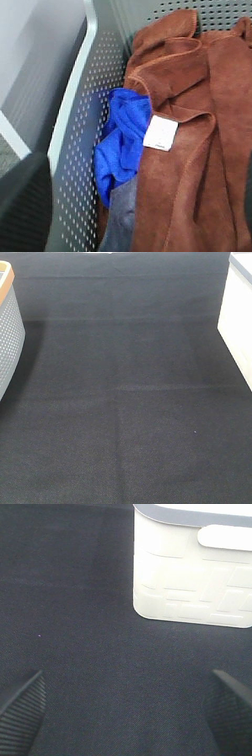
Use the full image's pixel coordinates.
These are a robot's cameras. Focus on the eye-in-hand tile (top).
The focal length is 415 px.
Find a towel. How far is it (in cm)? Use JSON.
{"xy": [212, 142], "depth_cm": 39.9}
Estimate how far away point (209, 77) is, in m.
0.497
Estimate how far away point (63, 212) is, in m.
0.357
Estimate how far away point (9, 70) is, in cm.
54.4
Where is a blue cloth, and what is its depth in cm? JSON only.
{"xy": [118, 142], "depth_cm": 45.0}
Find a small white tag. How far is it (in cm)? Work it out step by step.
Location: (159, 134)
Endpoints: (155, 148), (165, 117)
Apparent span = √((165 - 155)² + (148 - 117)²) = 33 px
True span ≈ 3.1 cm
Depth = focal length · true span / apparent span = 415 · 3.1 / 33 = 39.0 cm
